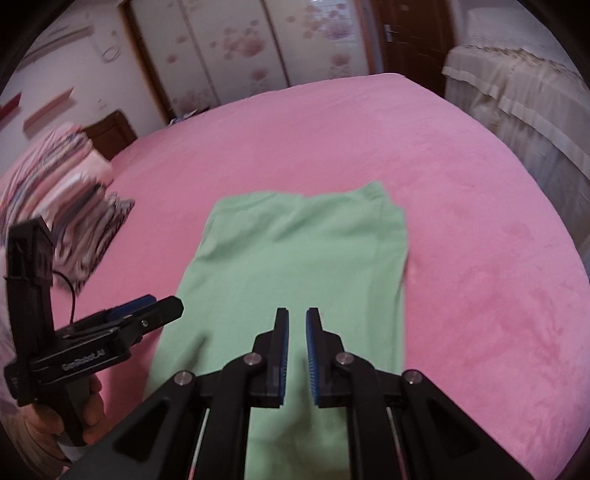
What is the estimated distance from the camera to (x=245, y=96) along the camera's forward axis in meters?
1.633

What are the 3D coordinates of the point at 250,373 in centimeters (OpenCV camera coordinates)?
(-1.7, 4.3, 7.3)

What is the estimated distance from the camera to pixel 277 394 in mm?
67

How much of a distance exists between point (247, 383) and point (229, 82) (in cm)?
223.2

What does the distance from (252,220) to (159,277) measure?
156mm

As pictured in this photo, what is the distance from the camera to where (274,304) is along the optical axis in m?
0.179

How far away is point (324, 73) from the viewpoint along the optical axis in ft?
4.548

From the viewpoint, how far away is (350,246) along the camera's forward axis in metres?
0.196

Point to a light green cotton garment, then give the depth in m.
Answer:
(295, 266), 0.197 m

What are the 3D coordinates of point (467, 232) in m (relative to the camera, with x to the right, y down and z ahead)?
(0.180, -0.024, 0.190)

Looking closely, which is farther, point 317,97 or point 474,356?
point 317,97

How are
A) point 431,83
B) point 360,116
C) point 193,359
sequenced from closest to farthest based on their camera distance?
point 193,359, point 360,116, point 431,83

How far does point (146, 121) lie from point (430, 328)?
252.0 cm

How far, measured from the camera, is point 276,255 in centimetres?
21.1

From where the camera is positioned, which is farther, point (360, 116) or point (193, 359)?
point (360, 116)

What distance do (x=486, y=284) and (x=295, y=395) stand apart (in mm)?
188

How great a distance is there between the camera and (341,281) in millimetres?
177

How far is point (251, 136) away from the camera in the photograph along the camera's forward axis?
20.69 inches
